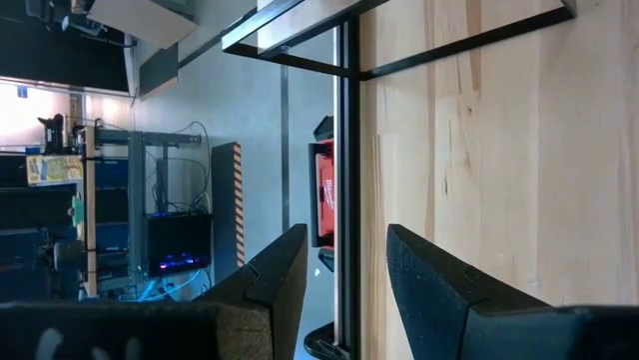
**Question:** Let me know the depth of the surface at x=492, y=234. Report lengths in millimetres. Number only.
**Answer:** 279

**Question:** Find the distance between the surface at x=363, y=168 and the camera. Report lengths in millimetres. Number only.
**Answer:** 384

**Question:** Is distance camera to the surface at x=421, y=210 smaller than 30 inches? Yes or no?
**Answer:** yes

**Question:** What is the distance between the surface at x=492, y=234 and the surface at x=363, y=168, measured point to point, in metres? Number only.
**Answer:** 0.157

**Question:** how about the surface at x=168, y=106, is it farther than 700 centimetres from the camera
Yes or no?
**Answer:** no

